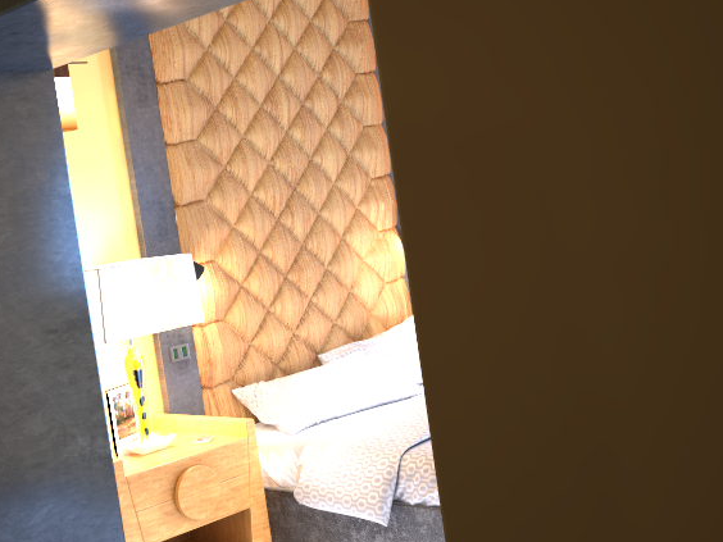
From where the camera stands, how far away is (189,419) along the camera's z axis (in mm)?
5071

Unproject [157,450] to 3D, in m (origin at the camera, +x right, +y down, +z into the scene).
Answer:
(-0.86, 0.75, 4.78)

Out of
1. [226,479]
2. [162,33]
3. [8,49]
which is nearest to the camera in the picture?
[8,49]

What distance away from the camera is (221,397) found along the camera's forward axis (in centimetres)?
546

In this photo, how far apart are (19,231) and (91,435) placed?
0.69 m

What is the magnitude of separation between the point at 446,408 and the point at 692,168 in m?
0.35

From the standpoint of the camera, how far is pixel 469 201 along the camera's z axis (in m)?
1.05

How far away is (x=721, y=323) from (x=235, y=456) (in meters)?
4.00

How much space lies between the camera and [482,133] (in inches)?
40.6

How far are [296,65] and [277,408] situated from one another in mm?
1821

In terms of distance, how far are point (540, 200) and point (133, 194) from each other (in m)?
4.42

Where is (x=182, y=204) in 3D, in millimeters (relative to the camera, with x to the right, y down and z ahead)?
(-853, -318, 5397)

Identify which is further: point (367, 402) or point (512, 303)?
point (367, 402)

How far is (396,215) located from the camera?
643 cm

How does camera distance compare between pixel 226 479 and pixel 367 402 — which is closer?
pixel 226 479

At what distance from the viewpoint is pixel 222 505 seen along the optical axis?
4680 millimetres

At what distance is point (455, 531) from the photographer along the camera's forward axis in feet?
3.70

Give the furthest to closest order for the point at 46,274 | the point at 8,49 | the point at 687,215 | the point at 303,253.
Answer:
the point at 303,253 > the point at 46,274 > the point at 8,49 > the point at 687,215

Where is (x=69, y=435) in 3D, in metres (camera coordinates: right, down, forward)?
(-0.92, 0.52, 3.58)

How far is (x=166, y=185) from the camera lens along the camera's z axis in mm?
5344

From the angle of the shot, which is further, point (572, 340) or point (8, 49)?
point (8, 49)

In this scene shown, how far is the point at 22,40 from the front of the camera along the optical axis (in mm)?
3021

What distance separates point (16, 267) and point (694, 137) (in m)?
2.91
